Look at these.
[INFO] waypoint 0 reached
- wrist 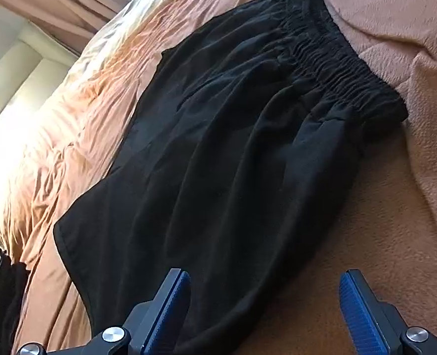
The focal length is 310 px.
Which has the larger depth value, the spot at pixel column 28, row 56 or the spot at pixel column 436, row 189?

The spot at pixel column 28, row 56

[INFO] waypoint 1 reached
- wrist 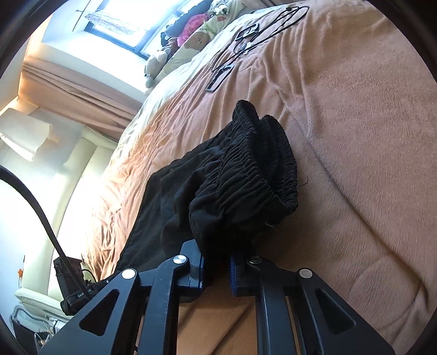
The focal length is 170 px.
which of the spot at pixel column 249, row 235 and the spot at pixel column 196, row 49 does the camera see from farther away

The spot at pixel column 196, row 49

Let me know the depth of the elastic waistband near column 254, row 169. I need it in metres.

0.084 metres

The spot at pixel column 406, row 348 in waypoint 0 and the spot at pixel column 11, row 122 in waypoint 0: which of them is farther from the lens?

The spot at pixel column 11, row 122 in waypoint 0

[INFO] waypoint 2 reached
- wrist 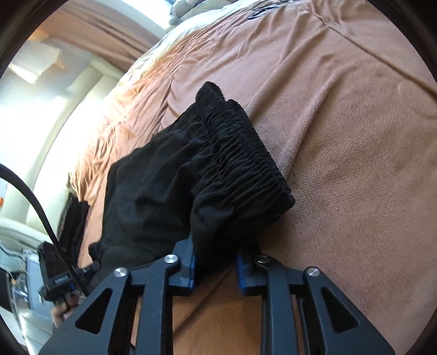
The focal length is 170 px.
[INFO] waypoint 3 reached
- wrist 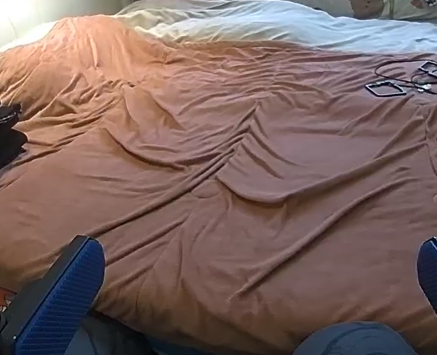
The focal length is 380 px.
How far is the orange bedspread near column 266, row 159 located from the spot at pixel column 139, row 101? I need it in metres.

0.376 metres

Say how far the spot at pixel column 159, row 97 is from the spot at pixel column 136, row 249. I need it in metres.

0.444 metres

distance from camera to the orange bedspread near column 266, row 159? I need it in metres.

0.527 metres

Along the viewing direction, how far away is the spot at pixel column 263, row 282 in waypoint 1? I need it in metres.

0.065 metres

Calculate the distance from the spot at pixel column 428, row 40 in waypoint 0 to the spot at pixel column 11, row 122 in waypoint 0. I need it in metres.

1.602 metres

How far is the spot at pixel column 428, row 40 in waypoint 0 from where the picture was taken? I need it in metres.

0.149 metres

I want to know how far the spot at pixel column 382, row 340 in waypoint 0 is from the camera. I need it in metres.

0.066 metres

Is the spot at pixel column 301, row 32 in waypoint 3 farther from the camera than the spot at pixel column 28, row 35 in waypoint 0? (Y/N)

N

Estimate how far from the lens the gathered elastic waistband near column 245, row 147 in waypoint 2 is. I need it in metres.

0.091 metres

